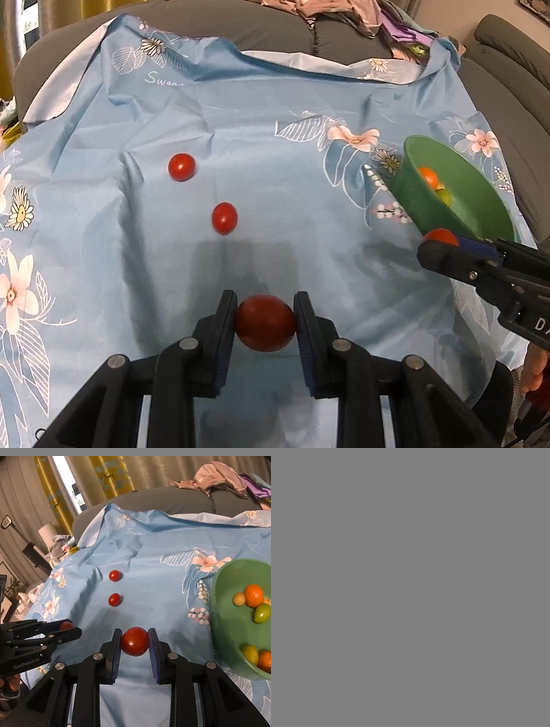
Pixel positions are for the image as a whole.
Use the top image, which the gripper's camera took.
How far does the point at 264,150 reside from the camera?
30.1cm

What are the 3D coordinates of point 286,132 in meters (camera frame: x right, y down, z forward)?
(0.016, -0.123, 0.310)

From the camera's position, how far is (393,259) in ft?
0.737

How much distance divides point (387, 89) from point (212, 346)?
0.665m

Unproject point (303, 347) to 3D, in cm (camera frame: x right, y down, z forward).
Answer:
(1.2, 4.8, 8.6)

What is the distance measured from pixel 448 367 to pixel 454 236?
14.7 cm

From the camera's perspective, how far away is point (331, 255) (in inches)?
9.14

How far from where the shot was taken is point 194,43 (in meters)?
0.369

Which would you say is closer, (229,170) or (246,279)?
(246,279)

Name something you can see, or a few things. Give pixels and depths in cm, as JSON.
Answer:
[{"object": "grey sofa", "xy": [251, 29], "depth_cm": 42.9}, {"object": "blue flowered cloth", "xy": [108, 275], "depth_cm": 15.6}, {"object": "red tomato", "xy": [265, 322], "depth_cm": 9.7}]

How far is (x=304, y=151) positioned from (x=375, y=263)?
0.175m

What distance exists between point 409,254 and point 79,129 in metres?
0.502

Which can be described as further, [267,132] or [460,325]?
[267,132]

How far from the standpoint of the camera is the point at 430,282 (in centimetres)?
19.9

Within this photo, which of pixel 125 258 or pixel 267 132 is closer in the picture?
pixel 125 258

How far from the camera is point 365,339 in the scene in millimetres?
166

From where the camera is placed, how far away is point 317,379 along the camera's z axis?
63mm

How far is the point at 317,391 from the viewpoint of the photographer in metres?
0.062
